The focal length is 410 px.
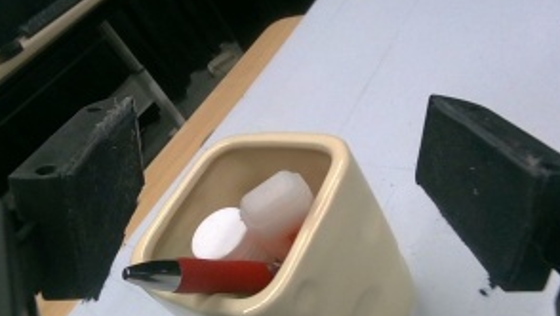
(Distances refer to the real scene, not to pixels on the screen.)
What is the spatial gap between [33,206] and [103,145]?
0.020 m

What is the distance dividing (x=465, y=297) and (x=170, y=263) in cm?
15.4

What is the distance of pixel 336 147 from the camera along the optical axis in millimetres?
161

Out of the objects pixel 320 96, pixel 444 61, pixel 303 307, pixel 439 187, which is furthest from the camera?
pixel 320 96

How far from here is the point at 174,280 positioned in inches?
4.86

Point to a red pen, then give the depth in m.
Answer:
(212, 275), 0.133 m

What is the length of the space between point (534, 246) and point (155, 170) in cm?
42.3

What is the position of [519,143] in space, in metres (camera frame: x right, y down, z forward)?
(0.047, -0.003, 0.084)

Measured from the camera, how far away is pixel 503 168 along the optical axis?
0.082 metres

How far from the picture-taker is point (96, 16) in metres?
1.040

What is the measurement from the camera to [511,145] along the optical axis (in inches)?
3.26

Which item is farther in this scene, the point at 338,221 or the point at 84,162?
the point at 338,221

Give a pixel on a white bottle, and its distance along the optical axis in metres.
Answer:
[275,202], 0.138 metres

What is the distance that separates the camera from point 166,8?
80.77 inches

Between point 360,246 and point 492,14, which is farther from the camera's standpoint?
point 492,14

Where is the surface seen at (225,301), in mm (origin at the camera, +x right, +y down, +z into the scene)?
(-18, 46, 132)

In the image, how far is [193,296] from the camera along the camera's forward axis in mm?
138

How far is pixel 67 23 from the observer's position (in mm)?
1038

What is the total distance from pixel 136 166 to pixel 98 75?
67.43 inches
